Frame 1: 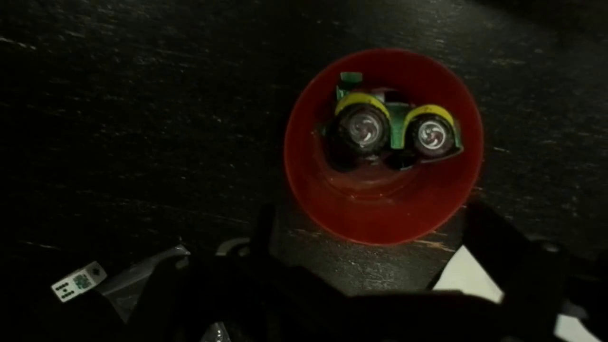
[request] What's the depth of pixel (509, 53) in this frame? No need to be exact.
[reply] ~24 cm.
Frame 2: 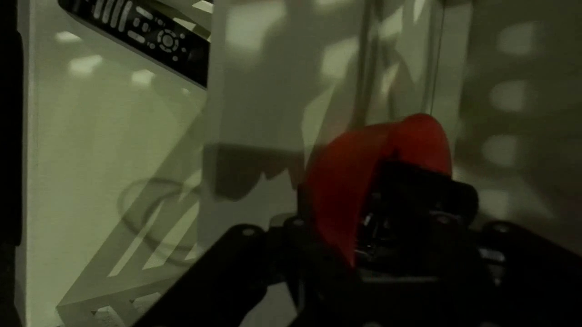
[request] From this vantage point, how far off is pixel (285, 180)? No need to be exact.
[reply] ~19 cm.
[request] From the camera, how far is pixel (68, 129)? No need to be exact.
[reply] ~38 cm.
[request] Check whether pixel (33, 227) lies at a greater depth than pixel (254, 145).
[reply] Yes.
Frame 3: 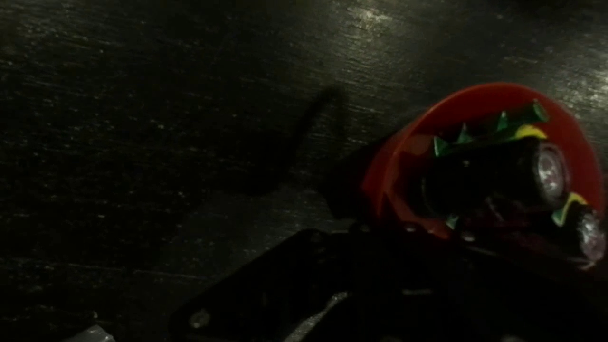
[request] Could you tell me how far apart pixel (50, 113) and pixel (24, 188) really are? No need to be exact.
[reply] ~4 cm.
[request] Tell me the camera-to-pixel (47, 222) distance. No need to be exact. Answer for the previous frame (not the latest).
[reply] ~38 cm.
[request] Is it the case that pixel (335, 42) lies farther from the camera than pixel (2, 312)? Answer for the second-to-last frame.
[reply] No.
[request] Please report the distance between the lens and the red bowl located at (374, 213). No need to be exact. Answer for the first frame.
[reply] ~25 cm.
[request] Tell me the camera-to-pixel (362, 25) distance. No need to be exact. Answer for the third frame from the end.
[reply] ~24 cm.
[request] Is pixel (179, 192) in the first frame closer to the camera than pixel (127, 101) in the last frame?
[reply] No.
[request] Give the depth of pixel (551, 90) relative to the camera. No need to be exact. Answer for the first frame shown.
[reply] ~24 cm.
